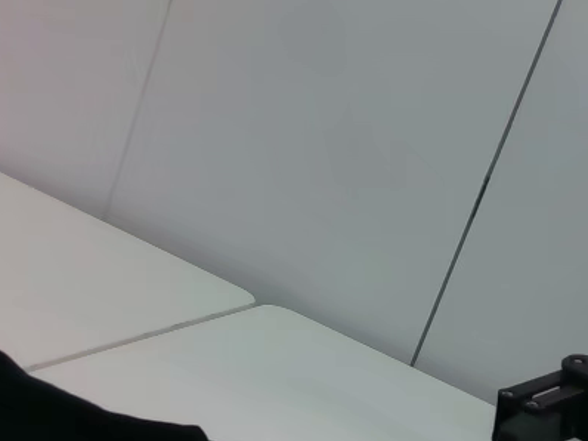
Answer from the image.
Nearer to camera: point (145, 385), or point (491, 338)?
That would be point (145, 385).
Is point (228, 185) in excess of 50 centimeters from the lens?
Yes
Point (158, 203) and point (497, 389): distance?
About 40.3 centimeters apart.
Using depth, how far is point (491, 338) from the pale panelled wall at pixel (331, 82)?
Somewhere around 29.6 centimeters.
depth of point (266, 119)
92.4 centimeters, roughly.
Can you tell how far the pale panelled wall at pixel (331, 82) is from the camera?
Close to 89.7 centimeters.
